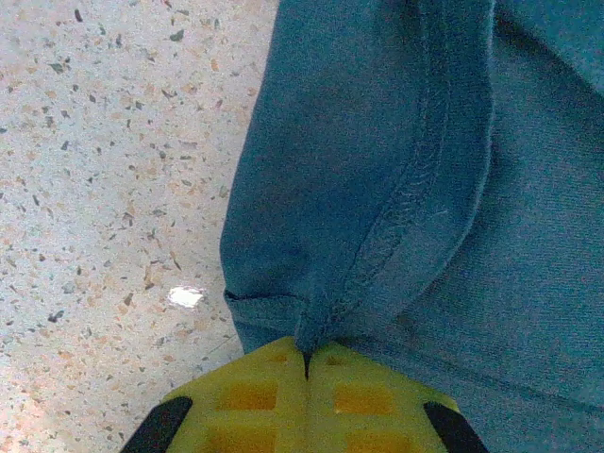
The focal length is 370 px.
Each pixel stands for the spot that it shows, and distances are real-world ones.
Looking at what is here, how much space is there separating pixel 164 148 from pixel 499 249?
104mm

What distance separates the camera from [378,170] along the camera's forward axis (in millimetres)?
107

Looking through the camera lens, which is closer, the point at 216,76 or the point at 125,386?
the point at 216,76

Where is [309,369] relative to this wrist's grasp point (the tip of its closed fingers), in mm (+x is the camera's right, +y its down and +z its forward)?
(0, -5, -18)

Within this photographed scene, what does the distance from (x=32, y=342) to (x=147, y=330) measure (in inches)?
1.60

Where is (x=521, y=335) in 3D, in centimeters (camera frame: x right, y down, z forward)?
(6.8, 3.4, 11.3)

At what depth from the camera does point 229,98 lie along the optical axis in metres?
0.106

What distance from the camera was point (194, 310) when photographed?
0.119 m

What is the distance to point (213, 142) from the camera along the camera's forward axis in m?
0.108

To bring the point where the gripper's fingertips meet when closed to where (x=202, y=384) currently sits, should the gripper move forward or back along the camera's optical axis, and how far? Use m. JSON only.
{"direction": "back", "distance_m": 0.025}

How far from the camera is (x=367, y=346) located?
11.4cm

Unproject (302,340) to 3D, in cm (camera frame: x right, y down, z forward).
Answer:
(0.0, 2.7, 8.8)

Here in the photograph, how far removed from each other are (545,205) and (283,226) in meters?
0.077

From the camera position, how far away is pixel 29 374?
0.413 feet

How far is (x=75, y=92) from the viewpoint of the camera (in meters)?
0.107

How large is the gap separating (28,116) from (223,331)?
0.290ft

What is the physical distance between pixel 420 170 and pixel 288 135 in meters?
0.039

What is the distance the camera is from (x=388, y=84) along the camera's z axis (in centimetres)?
10.4

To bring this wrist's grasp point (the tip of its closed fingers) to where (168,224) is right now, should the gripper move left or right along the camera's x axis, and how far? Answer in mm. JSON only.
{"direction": "left", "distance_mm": 43}

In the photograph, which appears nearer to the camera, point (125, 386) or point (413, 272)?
point (413, 272)

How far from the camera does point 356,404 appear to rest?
70mm

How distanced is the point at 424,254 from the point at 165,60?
9.2 centimetres

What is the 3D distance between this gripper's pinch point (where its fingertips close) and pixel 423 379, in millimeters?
48

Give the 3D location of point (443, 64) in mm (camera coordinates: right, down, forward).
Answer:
(39, -45, 101)
